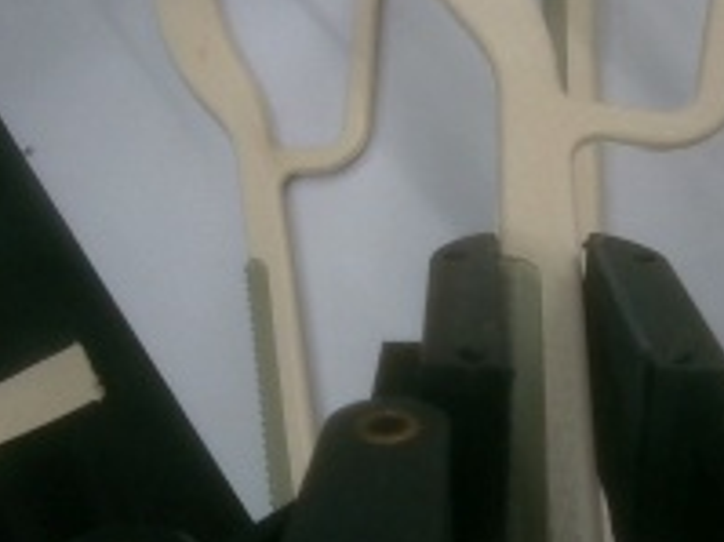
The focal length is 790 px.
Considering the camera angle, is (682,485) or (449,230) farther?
(449,230)

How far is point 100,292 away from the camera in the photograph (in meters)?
0.219

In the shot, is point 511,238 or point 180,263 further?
point 180,263

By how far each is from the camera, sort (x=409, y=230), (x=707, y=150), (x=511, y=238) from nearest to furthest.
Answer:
(x=511, y=238) → (x=707, y=150) → (x=409, y=230)

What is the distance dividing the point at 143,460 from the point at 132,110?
12.0cm

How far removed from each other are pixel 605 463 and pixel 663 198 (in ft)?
0.344

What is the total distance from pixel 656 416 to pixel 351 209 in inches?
5.26

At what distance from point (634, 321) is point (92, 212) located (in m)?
0.179

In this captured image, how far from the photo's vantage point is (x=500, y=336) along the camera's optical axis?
8.0cm

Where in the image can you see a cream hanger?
(536,172)

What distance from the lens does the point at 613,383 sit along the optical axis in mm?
83

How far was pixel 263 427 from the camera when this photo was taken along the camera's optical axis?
0.621 ft

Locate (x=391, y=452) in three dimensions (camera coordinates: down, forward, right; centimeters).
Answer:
(1.5, 6.7, 0.3)

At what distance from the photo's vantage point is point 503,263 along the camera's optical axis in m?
0.098

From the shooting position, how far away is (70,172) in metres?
0.233

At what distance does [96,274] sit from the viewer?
0.724 ft

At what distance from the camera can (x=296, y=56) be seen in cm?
21.8

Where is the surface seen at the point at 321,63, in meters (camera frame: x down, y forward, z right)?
(-0.056, 0.215, -0.010)
